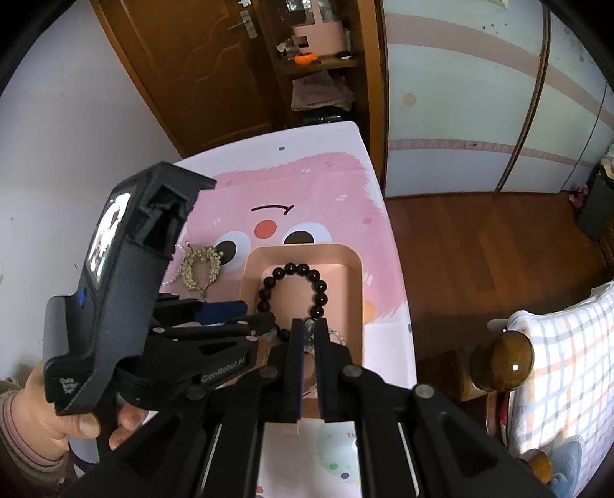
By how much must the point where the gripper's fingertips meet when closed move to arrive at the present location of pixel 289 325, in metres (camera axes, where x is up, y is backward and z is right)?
(-0.032, -0.130, -0.022)

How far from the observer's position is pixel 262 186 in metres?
0.381

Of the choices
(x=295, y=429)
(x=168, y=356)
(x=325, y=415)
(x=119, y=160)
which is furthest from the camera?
(x=119, y=160)

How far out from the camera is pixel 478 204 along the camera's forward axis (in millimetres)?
1023

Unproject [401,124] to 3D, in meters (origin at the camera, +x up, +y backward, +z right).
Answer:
(0.539, -0.737, 0.362)

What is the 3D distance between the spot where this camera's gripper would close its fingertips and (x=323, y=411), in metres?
0.063

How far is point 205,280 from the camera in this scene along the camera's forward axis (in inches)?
12.30

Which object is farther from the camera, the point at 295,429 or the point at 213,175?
the point at 213,175

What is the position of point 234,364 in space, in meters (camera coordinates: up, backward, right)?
(-0.053, -0.112, -0.039)

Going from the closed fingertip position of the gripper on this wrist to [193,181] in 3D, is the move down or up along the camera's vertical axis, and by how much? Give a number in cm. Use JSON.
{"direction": "up", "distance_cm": 7.2}

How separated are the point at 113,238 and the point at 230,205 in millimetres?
329

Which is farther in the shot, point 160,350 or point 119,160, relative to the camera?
point 119,160

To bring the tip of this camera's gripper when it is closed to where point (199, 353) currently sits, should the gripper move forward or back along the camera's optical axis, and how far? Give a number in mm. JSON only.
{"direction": "back", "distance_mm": 26}

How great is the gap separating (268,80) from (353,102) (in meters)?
0.555

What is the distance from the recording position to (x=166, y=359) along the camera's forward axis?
0.088 m

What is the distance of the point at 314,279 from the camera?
269 millimetres

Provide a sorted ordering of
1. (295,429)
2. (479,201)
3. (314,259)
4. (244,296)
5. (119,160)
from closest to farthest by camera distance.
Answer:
(295,429)
(244,296)
(314,259)
(119,160)
(479,201)

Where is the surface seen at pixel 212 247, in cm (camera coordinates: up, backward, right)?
(2.4, -32.5, -13.9)

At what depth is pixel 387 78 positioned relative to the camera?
0.564 metres

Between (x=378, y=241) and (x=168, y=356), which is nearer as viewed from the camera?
(x=168, y=356)

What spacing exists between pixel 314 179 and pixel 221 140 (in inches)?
54.98

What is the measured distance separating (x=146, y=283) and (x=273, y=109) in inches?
59.73

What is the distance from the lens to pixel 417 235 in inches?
39.87

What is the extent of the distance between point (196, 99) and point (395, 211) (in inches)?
53.67

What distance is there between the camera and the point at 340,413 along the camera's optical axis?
2.61 inches

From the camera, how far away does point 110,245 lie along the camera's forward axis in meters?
0.063

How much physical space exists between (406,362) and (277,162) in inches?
15.04
